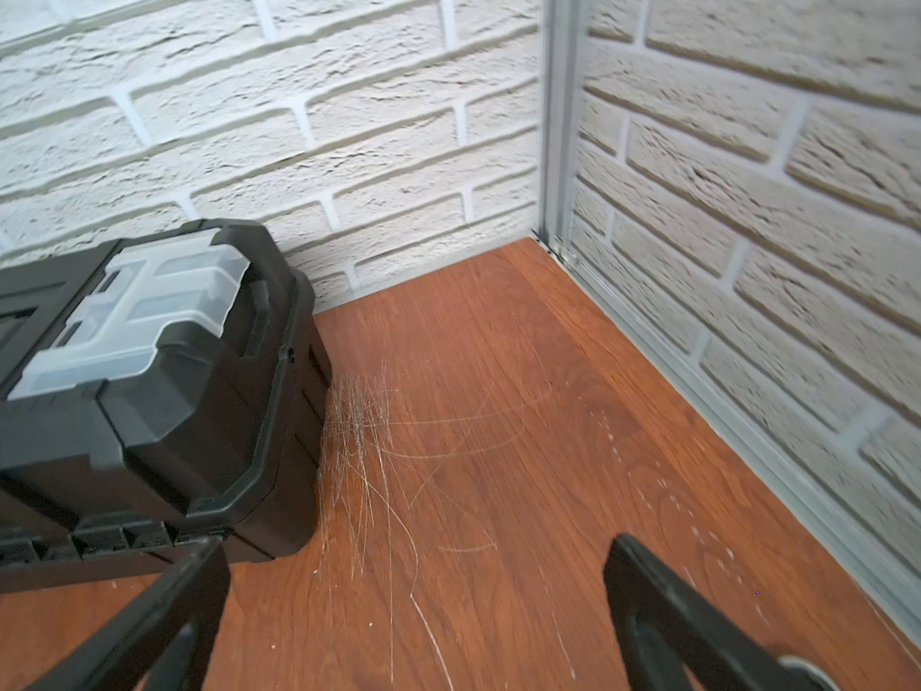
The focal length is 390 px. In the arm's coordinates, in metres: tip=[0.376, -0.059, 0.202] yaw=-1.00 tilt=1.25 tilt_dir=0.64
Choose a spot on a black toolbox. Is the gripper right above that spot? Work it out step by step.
Black toolbox: pixel (109, 384)
Where the gripper would land: (487, 677)
Error right in the picture ≈ -0.164 m
Error up in the picture ≈ 0.089 m
Picture right, in the arm's axes = (cos(yaw), sin(yaw)) = (cos(-1.00), sin(-1.00)) = (0.540, -0.841)
Picture up, in the arm's axes = (-sin(yaw), cos(yaw)) = (0.841, 0.540)
Move = error right · picture right + error up · picture up = -0.164 · (0.540, -0.841) + 0.089 · (0.841, 0.540) = (-0.014, 0.186) m
New position = tip + move = (0.376, -0.059) + (-0.014, 0.186) = (0.362, 0.127) m
Length of the move = √((-0.014)² + 0.186²) = 0.187 m
Lined up (within 0.02 m)? 0.187 ≥ 0.02, so no
